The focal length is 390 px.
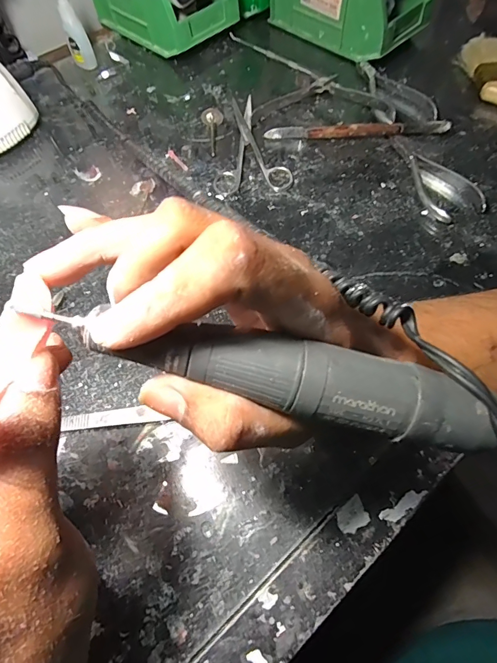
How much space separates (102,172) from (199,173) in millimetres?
94

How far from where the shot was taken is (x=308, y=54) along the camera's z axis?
1.561 ft

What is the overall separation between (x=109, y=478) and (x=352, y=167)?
1.096 feet

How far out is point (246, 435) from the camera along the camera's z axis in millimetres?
130

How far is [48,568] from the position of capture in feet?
0.401

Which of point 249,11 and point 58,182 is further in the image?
point 249,11

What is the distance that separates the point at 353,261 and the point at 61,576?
0.908 ft

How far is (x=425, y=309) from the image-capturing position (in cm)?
21.7

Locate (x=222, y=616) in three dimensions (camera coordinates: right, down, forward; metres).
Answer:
(-0.014, 0.154, 0.211)

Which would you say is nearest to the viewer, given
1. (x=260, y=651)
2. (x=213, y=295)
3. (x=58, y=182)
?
(x=213, y=295)

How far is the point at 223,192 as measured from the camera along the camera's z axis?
14.17 inches

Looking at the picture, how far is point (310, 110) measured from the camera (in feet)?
1.356

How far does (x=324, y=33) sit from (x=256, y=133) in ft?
0.605

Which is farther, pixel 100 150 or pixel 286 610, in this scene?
pixel 100 150

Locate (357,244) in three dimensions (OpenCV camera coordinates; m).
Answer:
(0.091, -0.073, 0.327)

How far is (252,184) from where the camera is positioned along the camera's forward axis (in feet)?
1.195

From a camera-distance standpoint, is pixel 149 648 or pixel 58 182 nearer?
pixel 149 648

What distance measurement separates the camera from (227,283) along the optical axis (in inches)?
4.20

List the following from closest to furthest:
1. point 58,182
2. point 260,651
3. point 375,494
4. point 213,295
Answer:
point 213,295, point 260,651, point 375,494, point 58,182

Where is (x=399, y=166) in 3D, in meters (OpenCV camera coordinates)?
(0.142, -0.156, 0.369)

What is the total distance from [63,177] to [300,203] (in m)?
0.229

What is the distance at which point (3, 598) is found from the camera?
0.117 metres

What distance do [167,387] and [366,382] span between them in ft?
0.217
